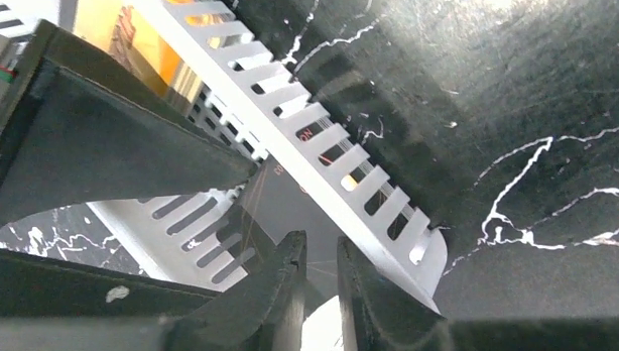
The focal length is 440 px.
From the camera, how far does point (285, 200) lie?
0.174m

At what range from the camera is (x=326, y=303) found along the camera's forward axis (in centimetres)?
18.1

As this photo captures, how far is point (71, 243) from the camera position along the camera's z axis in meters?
0.325

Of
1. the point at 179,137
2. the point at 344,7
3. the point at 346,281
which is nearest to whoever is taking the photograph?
the point at 346,281

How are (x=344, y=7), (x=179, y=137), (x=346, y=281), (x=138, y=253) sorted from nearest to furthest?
(x=346, y=281) → (x=344, y=7) → (x=179, y=137) → (x=138, y=253)

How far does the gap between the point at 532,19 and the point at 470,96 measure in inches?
0.98

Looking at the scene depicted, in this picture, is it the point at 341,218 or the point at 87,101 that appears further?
the point at 87,101

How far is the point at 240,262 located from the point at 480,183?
115 mm

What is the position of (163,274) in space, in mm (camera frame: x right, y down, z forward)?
(-58, 40, 176)

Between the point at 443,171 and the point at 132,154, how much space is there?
10.8cm

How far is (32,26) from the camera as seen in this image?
21.2cm

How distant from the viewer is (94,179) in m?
0.165

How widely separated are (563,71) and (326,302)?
0.122 metres

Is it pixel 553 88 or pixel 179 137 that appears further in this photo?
pixel 179 137

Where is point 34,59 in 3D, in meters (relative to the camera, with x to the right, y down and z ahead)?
(-0.081, -0.034, 0.132)

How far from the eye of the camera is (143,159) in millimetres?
161

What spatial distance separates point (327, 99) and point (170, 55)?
0.232 feet

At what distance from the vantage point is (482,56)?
11.7cm

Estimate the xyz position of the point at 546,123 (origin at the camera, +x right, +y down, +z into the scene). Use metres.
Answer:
(0.064, -0.014, 0.114)

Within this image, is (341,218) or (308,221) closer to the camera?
(341,218)

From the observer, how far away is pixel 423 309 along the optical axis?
0.081m

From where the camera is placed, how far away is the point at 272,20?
15.0 cm

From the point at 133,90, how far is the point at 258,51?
0.148 feet
